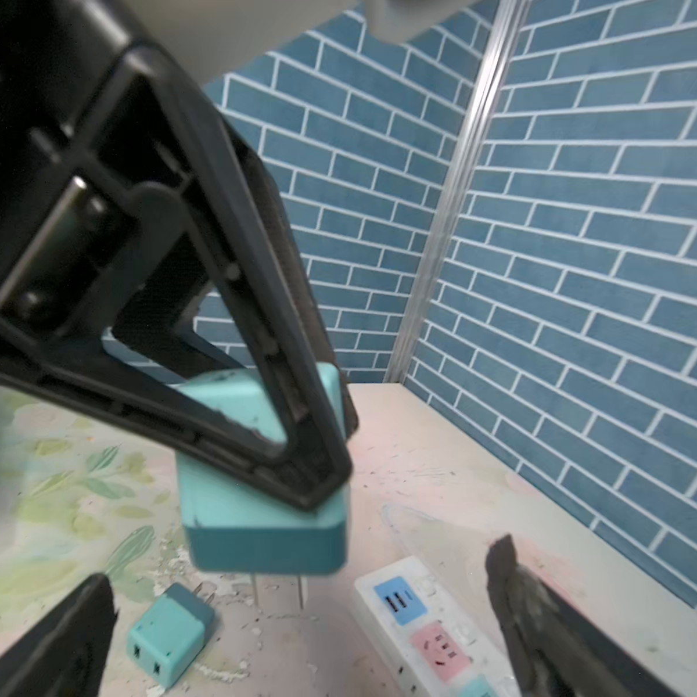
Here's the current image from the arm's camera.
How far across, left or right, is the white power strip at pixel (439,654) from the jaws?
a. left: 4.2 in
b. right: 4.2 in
b
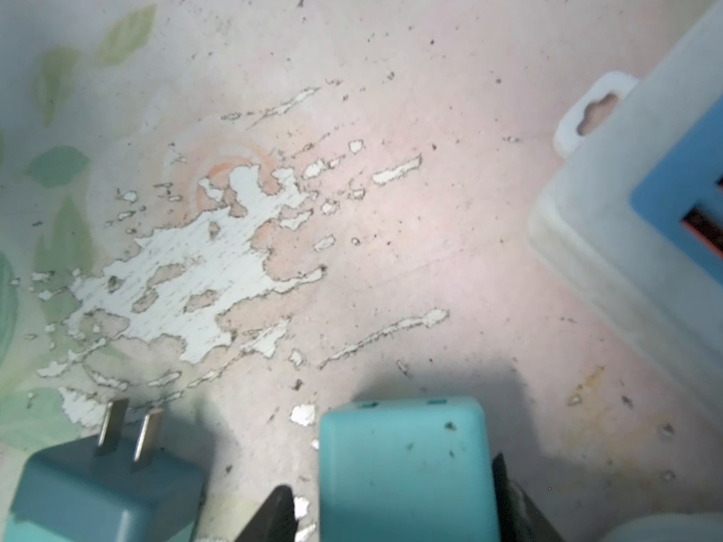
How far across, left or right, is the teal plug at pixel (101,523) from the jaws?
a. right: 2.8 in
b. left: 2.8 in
b
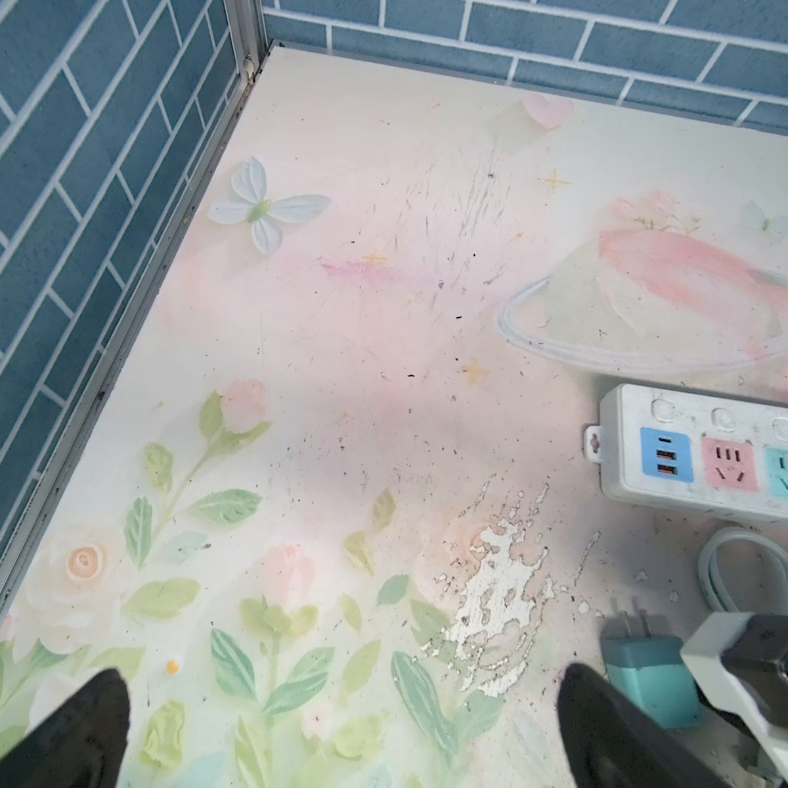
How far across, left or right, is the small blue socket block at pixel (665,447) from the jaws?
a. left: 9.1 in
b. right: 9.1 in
b
